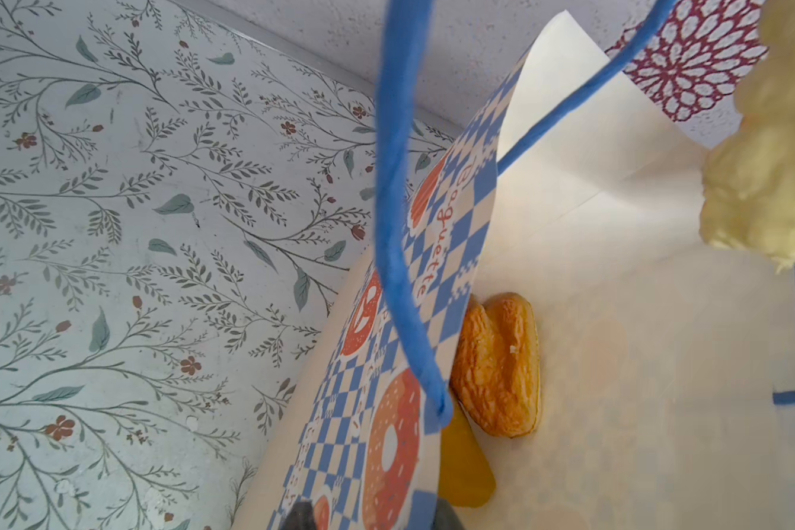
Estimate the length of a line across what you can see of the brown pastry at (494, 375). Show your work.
Real size ≈ 10.4 cm
Edge pixels: (492, 297), (497, 435)
Size in pixels = √((497 - 492)² + (435 - 297)²) = 138 px
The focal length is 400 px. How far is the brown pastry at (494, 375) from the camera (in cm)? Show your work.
Distance = focal length × real size / size in pixels = 400 × 10.4 / 138 = 30.1 cm
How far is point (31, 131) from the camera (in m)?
0.325
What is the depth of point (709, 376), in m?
0.187
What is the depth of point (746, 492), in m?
0.160
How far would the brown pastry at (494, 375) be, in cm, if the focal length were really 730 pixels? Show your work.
Distance = focal length × real size / size in pixels = 730 × 10.4 / 138 = 55.0 cm
